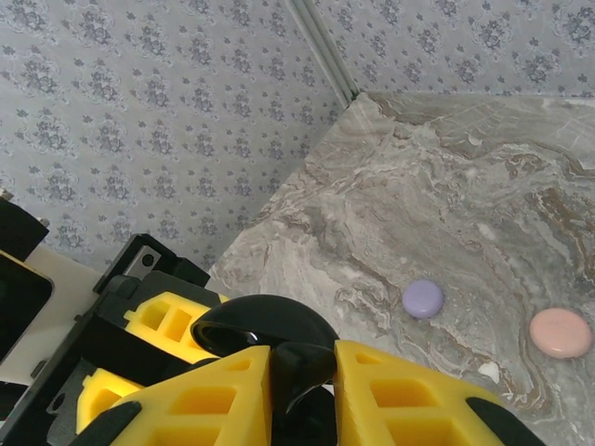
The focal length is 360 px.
The depth of pixel (305,195) is 727 mm.
The camera is separated from the round lilac case @ (422,298) by 446 mm.
Measured from the camera, pixel (156,183) sits behind the pale pink case @ (560,332) by 350 mm.
From where the picture was taken, pixel (194,154) is about 731 mm away.
Between pixel (218,394) and pixel (366,273), the nearer to the camera turns out to be pixel (218,394).
Of pixel (368,134) and pixel (348,280), nearest the camera position is pixel (348,280).
Pixel (194,154) and the pale pink case @ (560,332) are 648 mm apart.
